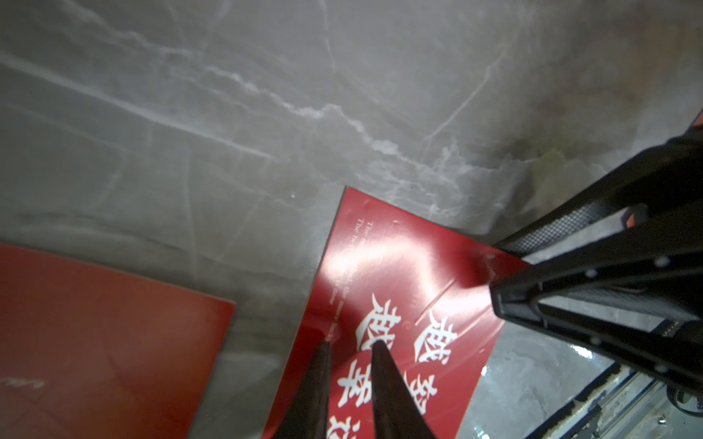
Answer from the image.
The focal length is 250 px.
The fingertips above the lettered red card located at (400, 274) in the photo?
No.
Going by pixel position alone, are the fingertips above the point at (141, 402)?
Yes.
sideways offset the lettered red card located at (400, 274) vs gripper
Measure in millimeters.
Around 21 millimeters to the right.
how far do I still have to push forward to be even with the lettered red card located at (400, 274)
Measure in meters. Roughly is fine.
Something like 0.02 meters.
